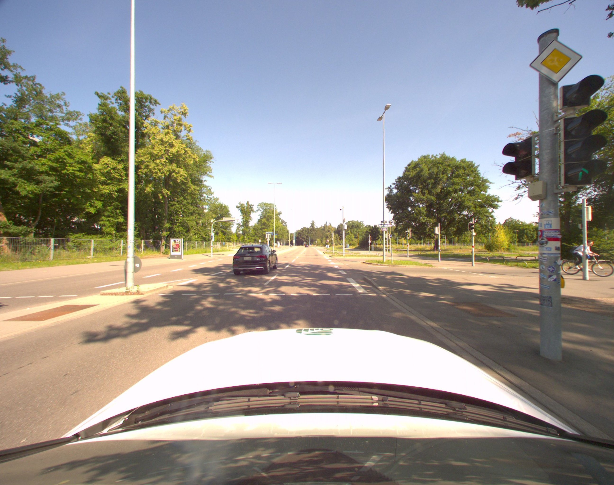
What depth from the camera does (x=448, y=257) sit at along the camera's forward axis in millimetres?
26873

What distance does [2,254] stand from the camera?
667 inches

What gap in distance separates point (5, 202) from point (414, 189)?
54.1 meters

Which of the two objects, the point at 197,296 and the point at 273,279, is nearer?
the point at 197,296

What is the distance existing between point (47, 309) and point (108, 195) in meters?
29.0

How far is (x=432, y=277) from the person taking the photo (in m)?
10.0

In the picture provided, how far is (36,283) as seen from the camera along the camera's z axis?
1068cm

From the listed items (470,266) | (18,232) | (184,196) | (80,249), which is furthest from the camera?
(184,196)

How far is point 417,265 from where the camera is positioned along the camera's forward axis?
16253 mm

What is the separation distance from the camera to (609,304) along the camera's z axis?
5.45 m

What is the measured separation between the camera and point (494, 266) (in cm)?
1634

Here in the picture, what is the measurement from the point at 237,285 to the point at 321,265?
351 inches

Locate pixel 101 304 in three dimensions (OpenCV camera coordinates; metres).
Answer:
(-5.46, 1.63, 5.99)

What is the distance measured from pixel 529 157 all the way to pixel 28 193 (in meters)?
29.0

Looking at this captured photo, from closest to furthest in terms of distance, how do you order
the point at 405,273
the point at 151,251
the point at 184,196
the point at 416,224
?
the point at 405,273
the point at 151,251
the point at 184,196
the point at 416,224

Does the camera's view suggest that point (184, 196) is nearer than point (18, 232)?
No

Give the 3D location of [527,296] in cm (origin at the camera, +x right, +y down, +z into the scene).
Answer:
(589, 149, 625)

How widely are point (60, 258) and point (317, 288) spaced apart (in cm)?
2558

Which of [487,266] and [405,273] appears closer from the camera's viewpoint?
[405,273]

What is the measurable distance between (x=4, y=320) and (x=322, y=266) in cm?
1311

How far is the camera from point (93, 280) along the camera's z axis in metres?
11.0

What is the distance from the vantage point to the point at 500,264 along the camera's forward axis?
17.3 metres

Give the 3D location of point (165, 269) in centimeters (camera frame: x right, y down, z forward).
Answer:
(-1019, 193, 1611)
